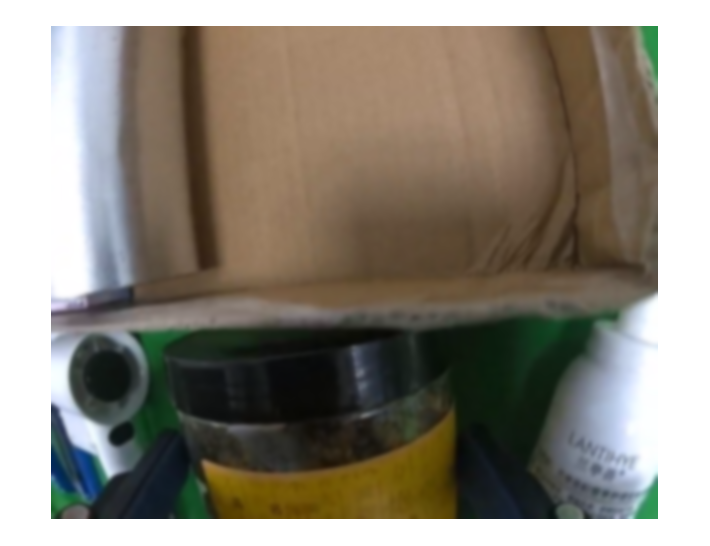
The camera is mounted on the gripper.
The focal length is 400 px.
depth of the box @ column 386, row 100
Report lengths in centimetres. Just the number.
14.3

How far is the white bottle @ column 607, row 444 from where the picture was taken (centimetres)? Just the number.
8.8

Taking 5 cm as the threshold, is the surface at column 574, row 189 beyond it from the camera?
Yes.

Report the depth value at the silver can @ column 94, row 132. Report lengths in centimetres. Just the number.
12.1

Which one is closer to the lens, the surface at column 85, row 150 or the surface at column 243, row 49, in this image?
surface at column 85, row 150

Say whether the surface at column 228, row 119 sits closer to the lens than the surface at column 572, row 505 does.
No.

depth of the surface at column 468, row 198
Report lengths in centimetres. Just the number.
13.6

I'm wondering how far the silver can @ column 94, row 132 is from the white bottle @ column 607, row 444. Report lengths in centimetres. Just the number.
19.8

